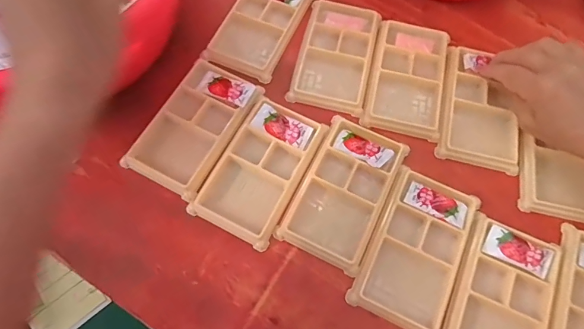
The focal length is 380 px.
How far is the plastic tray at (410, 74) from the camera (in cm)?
40.5
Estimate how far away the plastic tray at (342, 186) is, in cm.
35.1
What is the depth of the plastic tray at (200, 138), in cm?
37.1
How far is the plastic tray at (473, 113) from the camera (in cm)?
39.0
